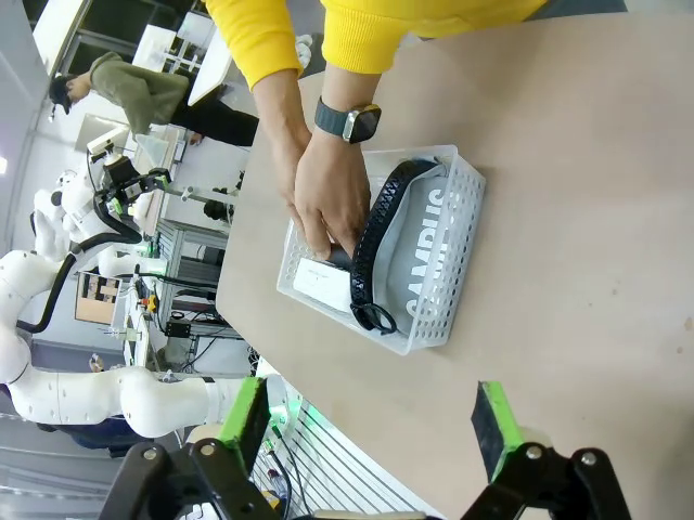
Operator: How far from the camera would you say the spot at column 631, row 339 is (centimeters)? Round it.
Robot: 27 centimeters
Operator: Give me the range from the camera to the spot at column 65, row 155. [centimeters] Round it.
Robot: 457 centimeters
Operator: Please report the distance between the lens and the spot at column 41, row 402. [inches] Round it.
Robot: 23 inches
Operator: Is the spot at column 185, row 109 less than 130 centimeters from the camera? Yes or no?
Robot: No
